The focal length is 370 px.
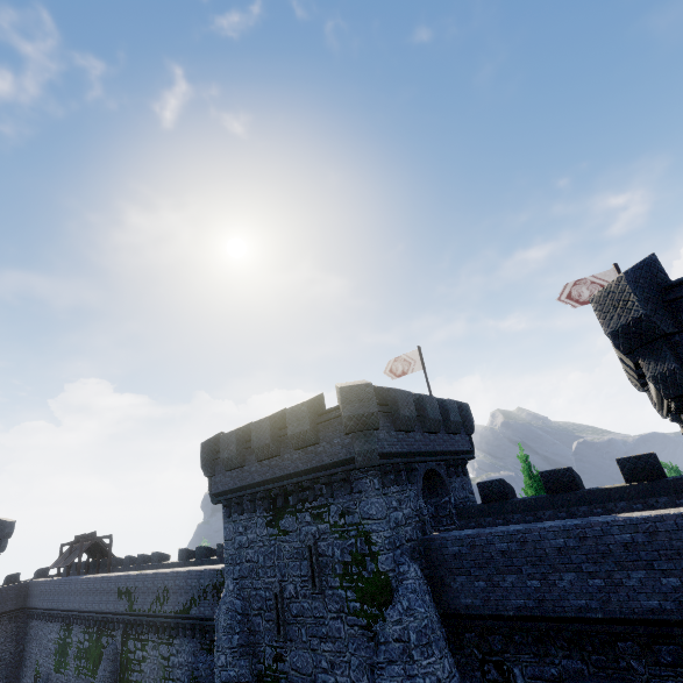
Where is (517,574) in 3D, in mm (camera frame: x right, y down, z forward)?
(6101, 8133, 12894)

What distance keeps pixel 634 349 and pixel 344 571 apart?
40.0 feet

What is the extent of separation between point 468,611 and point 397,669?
132 inches

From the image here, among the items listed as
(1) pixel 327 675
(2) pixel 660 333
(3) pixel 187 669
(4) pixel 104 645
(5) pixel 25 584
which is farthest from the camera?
(5) pixel 25 584

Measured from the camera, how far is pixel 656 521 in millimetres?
10916

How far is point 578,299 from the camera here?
18.6 meters

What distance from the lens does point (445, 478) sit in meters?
18.7

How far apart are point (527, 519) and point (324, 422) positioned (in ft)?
32.3

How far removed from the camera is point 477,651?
13.6 m

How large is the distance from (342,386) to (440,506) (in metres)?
9.00

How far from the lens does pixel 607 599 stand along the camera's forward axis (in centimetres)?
1125

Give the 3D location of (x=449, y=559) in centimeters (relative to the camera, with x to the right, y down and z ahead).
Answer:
(420, 850, 1443)

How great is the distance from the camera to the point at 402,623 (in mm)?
12399

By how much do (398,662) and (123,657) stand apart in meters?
28.1

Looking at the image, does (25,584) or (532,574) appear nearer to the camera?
(532,574)

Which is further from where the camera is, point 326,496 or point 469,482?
point 469,482

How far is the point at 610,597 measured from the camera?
11.2 meters

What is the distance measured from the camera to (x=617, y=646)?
11.3 metres

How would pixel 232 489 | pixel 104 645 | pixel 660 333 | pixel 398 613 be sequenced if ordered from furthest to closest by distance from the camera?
pixel 104 645 > pixel 232 489 > pixel 398 613 > pixel 660 333

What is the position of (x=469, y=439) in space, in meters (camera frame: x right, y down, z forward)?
(7.54, 5.85, 21.87)

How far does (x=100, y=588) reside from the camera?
105 feet

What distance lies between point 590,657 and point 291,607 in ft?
34.7

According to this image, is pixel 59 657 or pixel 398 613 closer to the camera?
pixel 398 613
